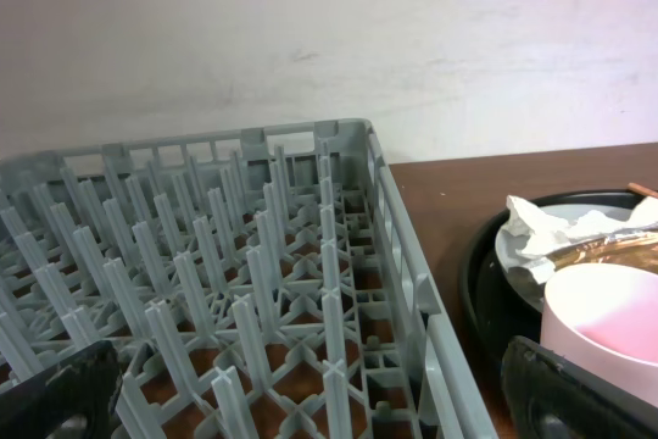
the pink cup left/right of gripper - Right
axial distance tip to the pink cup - 11.3 cm
